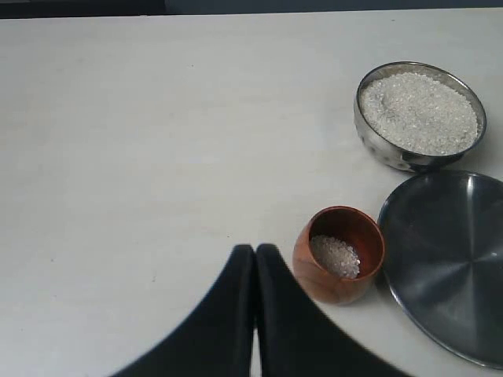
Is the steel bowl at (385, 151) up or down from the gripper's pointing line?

Down.

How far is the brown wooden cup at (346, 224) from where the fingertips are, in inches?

About 9.9 in.

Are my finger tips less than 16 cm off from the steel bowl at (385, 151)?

No.

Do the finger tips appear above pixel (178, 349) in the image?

Yes.

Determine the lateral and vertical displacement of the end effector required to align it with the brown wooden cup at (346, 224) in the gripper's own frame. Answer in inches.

3.4 in right; 3.9 in down.

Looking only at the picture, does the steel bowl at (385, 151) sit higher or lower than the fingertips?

Higher.

